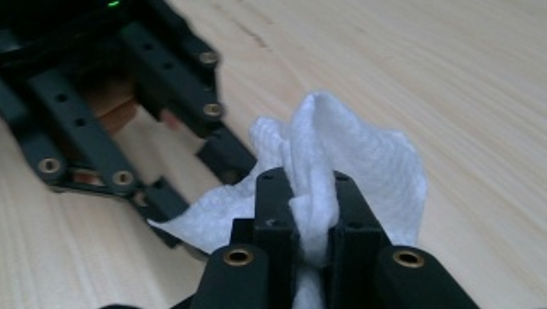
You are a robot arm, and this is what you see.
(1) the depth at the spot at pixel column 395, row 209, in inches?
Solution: Around 4.4 inches.
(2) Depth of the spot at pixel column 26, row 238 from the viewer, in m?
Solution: 0.188 metres from the camera.
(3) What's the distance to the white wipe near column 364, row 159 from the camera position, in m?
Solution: The depth is 0.109 metres.
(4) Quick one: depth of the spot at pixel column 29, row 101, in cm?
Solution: About 12.3 centimetres.
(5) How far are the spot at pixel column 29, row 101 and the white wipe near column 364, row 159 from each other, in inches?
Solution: roughly 4.4 inches
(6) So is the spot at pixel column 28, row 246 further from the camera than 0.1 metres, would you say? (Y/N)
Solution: Y
